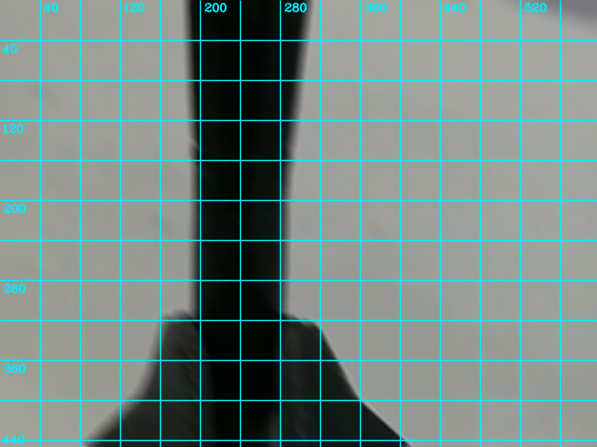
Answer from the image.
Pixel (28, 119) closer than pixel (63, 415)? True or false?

False.

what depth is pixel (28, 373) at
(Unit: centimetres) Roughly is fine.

43

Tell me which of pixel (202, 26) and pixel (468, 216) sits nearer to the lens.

pixel (202, 26)

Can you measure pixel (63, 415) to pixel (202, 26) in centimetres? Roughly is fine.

34

